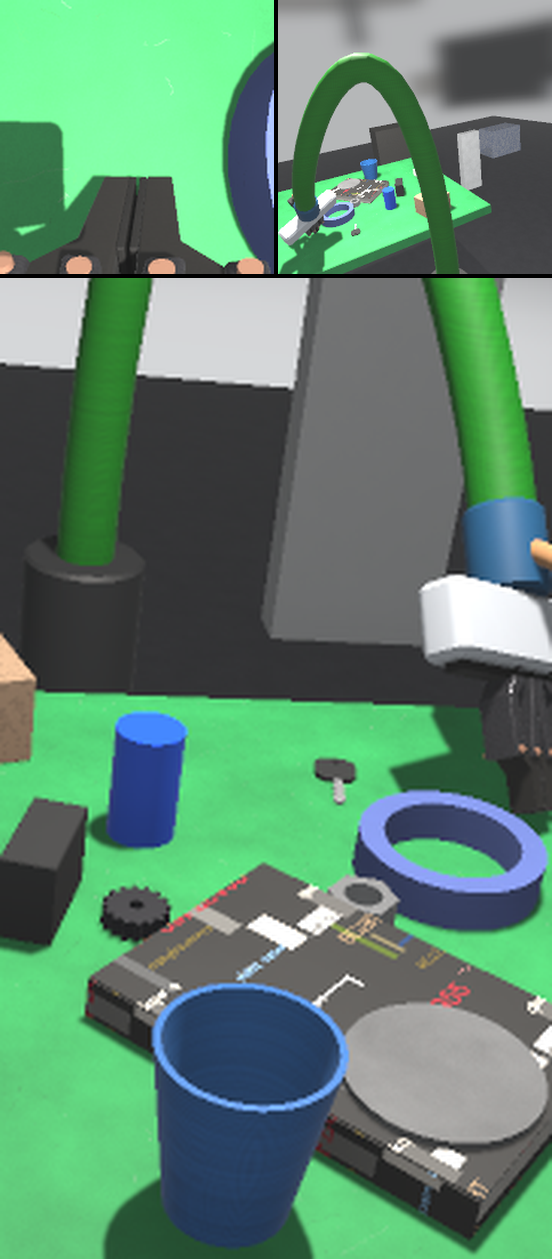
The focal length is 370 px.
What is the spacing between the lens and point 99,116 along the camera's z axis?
111 millimetres

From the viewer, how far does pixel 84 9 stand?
0.377ft

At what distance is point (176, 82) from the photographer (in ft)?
0.384

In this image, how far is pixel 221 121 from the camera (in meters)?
0.118

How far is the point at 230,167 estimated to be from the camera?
0.375ft

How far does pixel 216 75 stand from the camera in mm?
120

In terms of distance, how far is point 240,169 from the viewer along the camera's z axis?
0.107 metres

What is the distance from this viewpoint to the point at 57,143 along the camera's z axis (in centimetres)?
10.7
